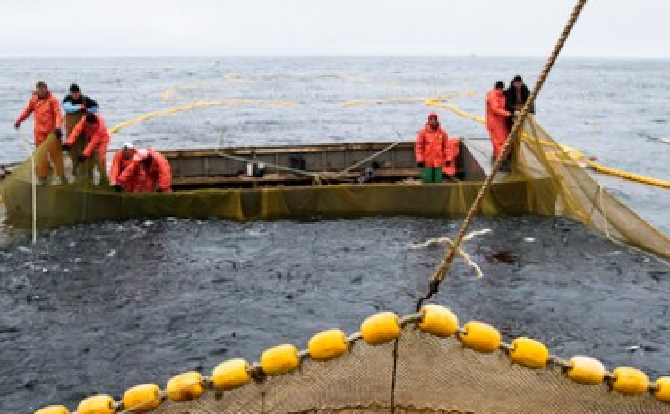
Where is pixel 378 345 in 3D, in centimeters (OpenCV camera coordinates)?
(27, 85, 441)

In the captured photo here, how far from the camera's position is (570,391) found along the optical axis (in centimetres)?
461

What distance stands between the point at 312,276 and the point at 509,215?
463 centimetres

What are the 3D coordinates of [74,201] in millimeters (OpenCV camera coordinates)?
(-4772, -74, 13811)

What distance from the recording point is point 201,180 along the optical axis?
16.8m

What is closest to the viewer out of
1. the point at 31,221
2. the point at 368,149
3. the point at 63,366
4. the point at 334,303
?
the point at 63,366

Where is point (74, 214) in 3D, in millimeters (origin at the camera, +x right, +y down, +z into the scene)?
(-4838, 159, 13980)

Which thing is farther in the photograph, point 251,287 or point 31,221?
point 31,221

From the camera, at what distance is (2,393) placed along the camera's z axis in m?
8.14

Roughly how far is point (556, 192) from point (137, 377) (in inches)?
324

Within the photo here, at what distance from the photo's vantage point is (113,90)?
6465 centimetres

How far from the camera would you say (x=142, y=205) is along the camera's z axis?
14.1 meters

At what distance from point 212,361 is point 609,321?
539 cm

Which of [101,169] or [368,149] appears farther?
[368,149]

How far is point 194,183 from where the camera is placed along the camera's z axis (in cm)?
1678

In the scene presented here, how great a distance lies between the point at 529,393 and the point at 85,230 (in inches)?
431

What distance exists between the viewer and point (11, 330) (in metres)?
9.86

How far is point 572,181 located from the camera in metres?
12.1

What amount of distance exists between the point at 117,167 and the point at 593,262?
30.0 ft

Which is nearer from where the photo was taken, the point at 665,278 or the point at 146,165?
the point at 665,278

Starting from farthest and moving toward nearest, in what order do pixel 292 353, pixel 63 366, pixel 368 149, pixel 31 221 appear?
pixel 368 149
pixel 31 221
pixel 63 366
pixel 292 353

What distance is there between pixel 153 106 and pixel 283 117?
9850 millimetres

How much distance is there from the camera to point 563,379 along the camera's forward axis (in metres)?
4.53
